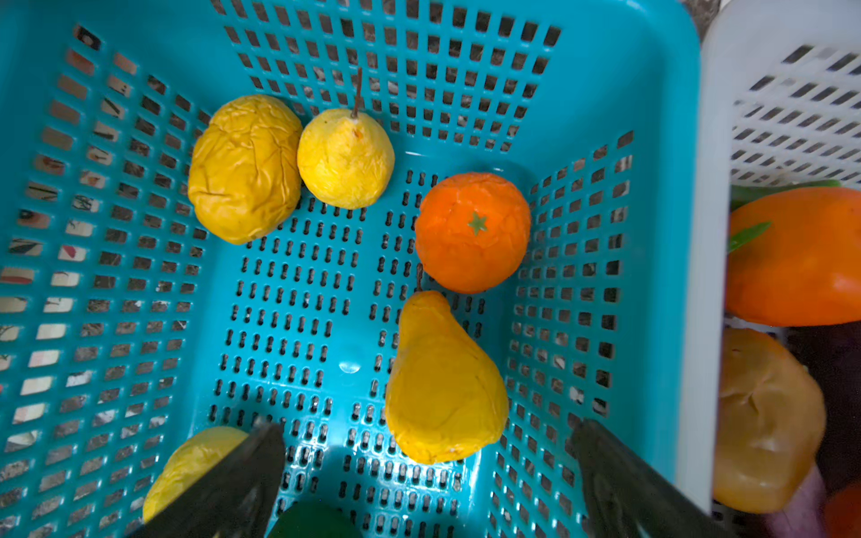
where's the yellow pear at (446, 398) relative to the fingertips? xyz in metres, axes x right, y down, z forward
Answer:
0.009, 0.006, 0.042
Starting at the gripper's fingertips, how far do you go along each camera axis (x right, y down, z forward) to get to the yellow lemon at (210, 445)? Answer in metres as x, y, z.
Answer:
-0.115, 0.038, 0.064
